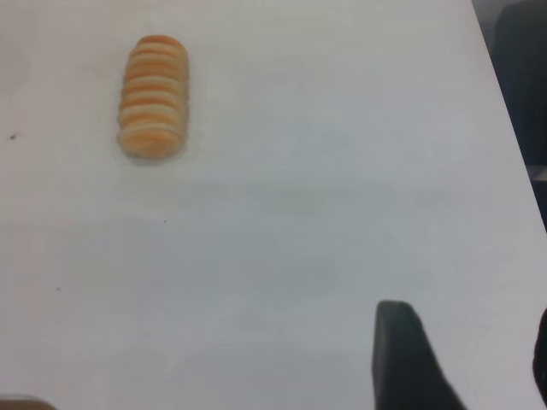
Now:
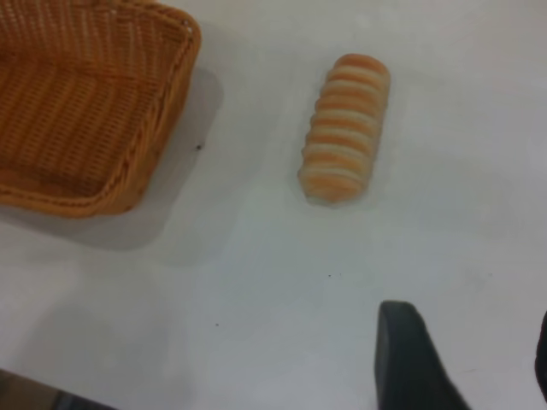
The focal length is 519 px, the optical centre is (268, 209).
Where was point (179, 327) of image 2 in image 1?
[17, 300]
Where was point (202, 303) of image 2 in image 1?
[39, 273]
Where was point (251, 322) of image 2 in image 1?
[95, 277]
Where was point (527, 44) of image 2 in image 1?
[294, 23]
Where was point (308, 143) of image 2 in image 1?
[122, 109]
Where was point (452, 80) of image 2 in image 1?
[241, 54]
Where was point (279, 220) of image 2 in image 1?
[108, 185]
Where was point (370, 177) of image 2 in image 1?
[187, 136]
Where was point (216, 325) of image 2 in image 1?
[58, 288]
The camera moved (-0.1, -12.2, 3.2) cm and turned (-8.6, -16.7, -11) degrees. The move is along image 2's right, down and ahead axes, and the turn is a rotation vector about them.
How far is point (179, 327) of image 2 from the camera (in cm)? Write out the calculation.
Match in image 1: (17, 300)
Lens distortion: small
With the camera's turn undone = (17, 300) rotated by (8.6, 16.7, 11) degrees = (181, 186)
Disparity in y = 186 - 327 = -141 px
Pixels from centre = 186 - 209 = -23 px
Depth = (focal length · move down - pixels from centre · move ahead) / disparity = (519 · (-12.2) - (-23) · 3.2) / (-141) = (-6331.8 - (-73.6)) / (-141) = -6258.2 / (-141) = 44.4 cm
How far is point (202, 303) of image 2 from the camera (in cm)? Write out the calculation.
Match in image 1: (39, 273)
Lens distortion: small
With the camera's turn undone = (39, 273) rotated by (8.6, 16.7, 11) degrees = (203, 165)
Disparity in y = 165 - 303 = -138 px
Pixels from centre = 165 - 209 = -44 px
Depth = (focal length · move down - pixels from centre · move ahead) / disparity = (519 · (-12.2) - (-44) · 3.2) / (-138) = (-6331.8 - (-140.8)) / (-138) = -6191 / (-138) = 44.9 cm
